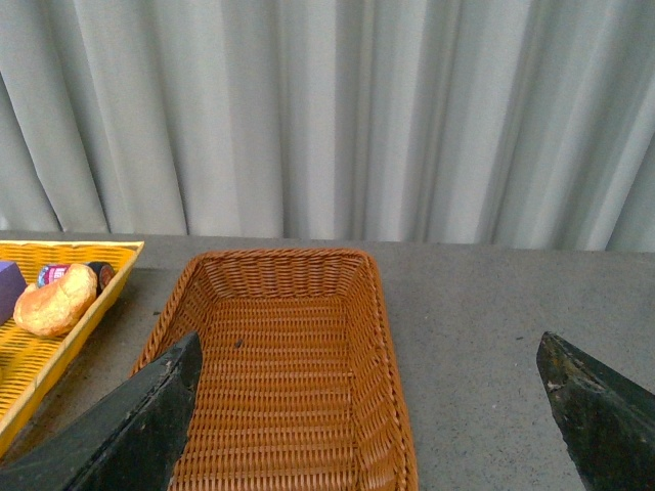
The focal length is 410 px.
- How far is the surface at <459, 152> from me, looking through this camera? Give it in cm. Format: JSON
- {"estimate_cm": 66}
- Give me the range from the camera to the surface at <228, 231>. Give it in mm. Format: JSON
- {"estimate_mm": 726}
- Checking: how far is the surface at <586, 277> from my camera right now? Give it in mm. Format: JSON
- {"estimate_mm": 627}
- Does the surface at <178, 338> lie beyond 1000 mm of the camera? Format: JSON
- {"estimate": false}
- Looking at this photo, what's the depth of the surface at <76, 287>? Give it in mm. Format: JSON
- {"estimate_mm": 484}
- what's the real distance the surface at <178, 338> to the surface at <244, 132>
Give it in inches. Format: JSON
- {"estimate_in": 13}
